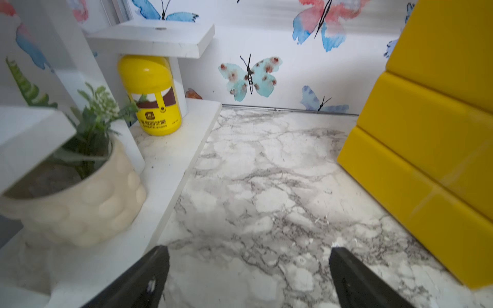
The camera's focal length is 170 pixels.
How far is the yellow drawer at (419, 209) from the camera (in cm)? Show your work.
Physical span ≈ 6.6 cm
Edge pixels: (404, 225), (441, 187)
Span in pixels = √((441 - 404)² + (225 - 187)²) = 53 px
Depth = focal length · physical span / span in pixels = 170 · 6.6 / 53 = 21.2 cm
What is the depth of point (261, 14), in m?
0.356
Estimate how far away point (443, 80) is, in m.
0.165
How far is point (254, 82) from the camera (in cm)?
44.5
